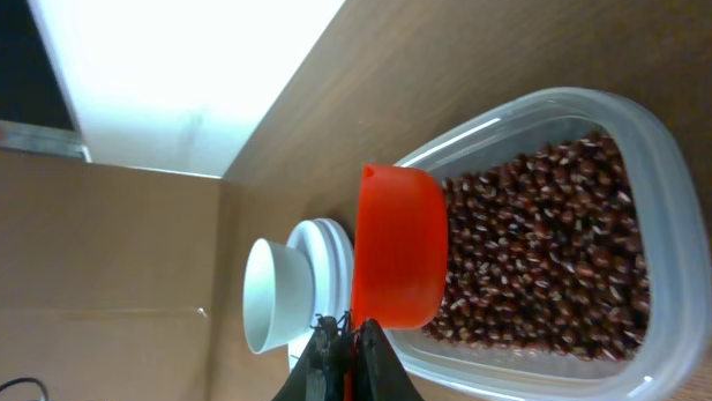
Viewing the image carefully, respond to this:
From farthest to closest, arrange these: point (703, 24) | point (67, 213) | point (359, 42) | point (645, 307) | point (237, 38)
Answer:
point (67, 213), point (237, 38), point (359, 42), point (703, 24), point (645, 307)

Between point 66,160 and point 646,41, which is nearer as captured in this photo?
point 646,41

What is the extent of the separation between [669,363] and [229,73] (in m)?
0.693

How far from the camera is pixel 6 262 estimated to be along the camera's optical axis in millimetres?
909

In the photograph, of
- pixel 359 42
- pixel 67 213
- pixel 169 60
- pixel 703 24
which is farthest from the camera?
pixel 67 213

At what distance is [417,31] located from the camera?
34.2 cm

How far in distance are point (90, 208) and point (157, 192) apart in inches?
6.72

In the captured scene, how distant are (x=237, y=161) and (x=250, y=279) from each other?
2.090ft

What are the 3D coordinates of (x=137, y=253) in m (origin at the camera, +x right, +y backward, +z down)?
(-0.612, -1.046, 0.149)

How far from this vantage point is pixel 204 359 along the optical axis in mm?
1072

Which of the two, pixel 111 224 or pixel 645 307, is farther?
pixel 111 224

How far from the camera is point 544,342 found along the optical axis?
0.168 m

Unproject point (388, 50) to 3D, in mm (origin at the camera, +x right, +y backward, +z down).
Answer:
(33, -384, -154)

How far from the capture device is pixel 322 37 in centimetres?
55.4

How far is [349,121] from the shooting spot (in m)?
0.445

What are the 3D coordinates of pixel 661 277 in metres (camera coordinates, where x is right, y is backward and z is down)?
(0.086, -0.105, 0.022)

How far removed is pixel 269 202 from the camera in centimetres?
70.6

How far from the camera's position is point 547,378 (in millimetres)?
142

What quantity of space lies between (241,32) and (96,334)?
0.876 m

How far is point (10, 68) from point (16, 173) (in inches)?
10.28

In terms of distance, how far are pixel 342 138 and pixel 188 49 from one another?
33.2 centimetres

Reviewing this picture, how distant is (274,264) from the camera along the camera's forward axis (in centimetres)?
36.6
